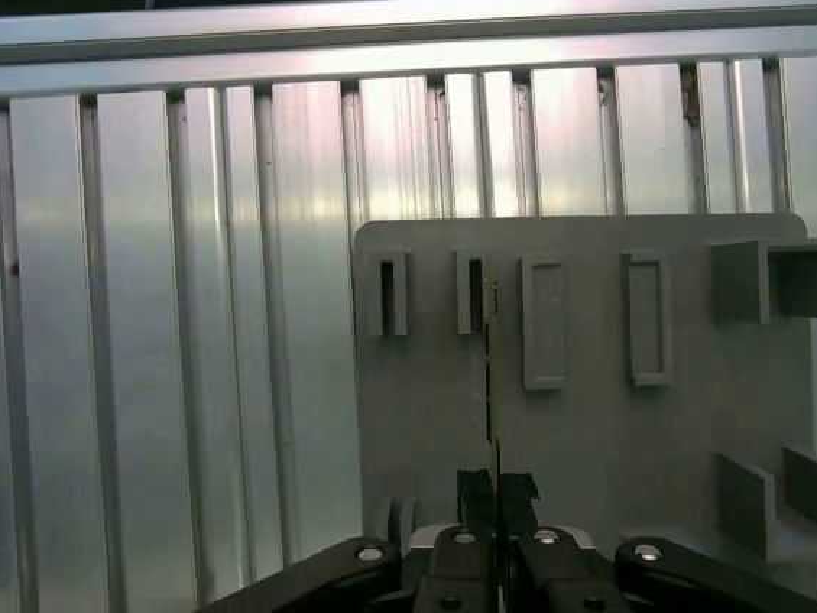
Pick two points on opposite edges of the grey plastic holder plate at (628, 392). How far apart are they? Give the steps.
Real span ~ 20.5 cm
Edges: (359, 390), (811, 387)
Span in the image = sqrt((811 - 359)**2 + (390 - 387)**2) = 452 px
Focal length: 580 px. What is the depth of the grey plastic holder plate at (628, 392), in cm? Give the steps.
Distance = focal length * real span / span in the image = 580 * 20.5 / 452 = 26.3 cm
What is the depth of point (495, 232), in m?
0.256
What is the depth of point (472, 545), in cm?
10.8
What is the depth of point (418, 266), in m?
0.255
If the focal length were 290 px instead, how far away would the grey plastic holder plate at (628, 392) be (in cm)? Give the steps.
Distance = focal length * real span / span in the image = 290 * 20.5 / 452 = 13.2 cm
